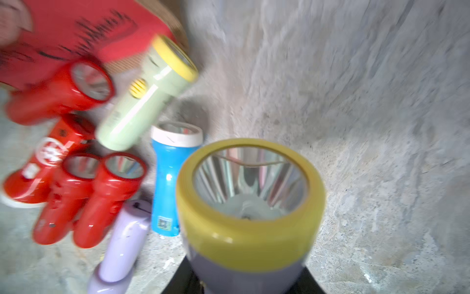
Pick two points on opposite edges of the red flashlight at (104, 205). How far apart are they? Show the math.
Physical span ≈ 12.1 cm
Endpoints: (85, 248), (129, 153)
Span in the image = √((129 - 85)² + (248 - 153)²) = 105 px
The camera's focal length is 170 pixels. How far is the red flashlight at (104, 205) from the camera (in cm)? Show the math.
Distance = focal length · physical span / span in the image = 170 · 12.1 / 105 = 19.6 cm
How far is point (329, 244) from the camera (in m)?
0.190
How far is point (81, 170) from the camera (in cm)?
19.5
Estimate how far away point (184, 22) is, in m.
0.182
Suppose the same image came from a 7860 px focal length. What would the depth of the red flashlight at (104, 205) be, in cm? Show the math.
Distance = focal length · physical span / span in the image = 7860 · 12.1 / 105 = 905.8 cm
